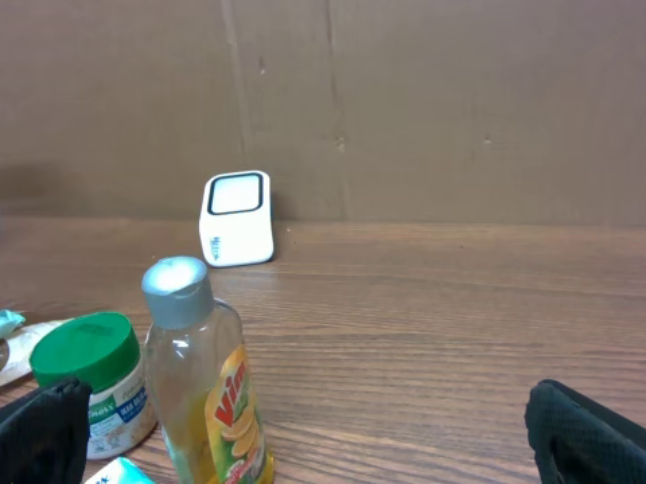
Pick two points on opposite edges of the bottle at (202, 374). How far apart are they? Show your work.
Actual size ~ 5.2 cm
Edge pixels: (146, 388), (247, 364)
Size in pixels = sqrt((247 - 146)**2 + (388 - 364)**2) = 104 px
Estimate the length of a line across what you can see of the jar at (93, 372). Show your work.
Actual size ~ 10.0 cm
Edge pixels: (69, 323), (131, 447)
Size in pixels = sqrt((131 - 69)**2 + (447 - 323)**2) = 139 px
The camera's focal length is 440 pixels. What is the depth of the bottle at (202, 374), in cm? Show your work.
Distance from the camera = focal length * actual size / size in pixels = 440 * 5.2 / 104 = 22.0 cm
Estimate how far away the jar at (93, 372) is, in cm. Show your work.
Distance from the camera = focal length * actual size / size in pixels = 440 * 10.0 / 139 = 31.7 cm
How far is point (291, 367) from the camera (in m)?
0.378
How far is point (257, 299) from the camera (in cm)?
48.3
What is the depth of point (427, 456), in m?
0.286
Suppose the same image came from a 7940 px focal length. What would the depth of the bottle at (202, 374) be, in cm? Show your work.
Distance from the camera = focal length * actual size / size in pixels = 7940 * 5.2 / 104 = 397.0 cm
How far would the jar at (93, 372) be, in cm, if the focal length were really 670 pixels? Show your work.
Distance from the camera = focal length * actual size / size in pixels = 670 * 10.0 / 139 = 48.2 cm
